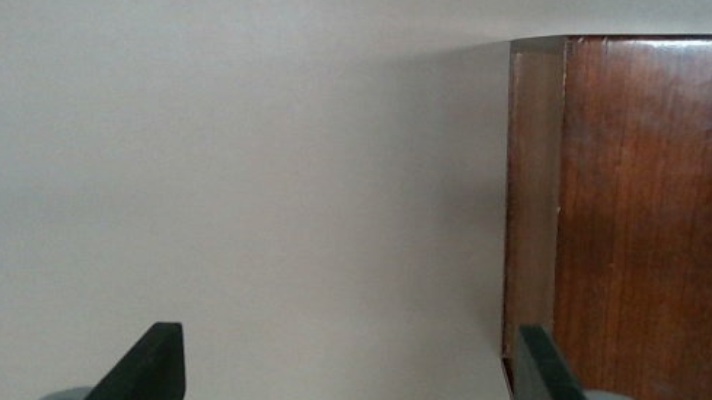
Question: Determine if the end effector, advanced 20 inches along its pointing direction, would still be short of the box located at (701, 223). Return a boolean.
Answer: false

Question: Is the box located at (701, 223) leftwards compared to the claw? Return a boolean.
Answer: false

